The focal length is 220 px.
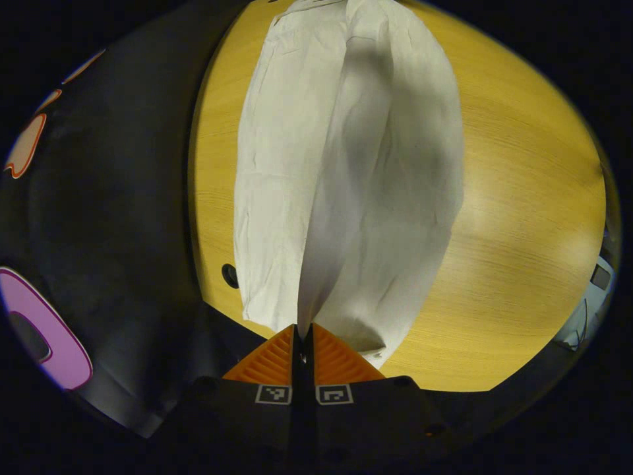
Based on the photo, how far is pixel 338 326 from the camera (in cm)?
21.9

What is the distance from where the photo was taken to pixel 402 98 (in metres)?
0.149

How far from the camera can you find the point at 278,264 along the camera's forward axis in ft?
0.887

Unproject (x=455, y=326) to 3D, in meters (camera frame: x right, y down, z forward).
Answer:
(0.178, 0.125, 0.200)

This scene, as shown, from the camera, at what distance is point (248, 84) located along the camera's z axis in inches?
8.39

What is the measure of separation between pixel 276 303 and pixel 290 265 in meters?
0.081

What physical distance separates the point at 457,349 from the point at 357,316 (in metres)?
0.169

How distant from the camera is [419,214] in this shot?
0.179 meters

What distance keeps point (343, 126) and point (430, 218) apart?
0.424 ft

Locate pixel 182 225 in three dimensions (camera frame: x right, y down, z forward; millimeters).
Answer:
(-244, -26, 328)

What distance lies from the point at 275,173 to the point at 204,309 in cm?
38.0

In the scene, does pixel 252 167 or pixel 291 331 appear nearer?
pixel 291 331

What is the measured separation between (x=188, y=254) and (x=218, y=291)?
10.3 cm

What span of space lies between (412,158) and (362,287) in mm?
151

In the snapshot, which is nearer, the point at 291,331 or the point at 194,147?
the point at 291,331

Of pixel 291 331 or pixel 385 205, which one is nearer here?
pixel 291 331

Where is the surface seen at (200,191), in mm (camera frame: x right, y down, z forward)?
(-192, -88, 307)

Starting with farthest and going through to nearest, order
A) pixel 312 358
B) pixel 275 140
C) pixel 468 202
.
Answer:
pixel 275 140 → pixel 468 202 → pixel 312 358

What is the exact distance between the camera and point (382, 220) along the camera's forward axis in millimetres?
192

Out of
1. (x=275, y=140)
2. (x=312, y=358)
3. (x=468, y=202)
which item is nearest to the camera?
(x=312, y=358)

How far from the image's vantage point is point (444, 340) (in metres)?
0.209

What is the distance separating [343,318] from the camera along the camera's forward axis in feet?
0.714

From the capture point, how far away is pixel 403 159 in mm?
169
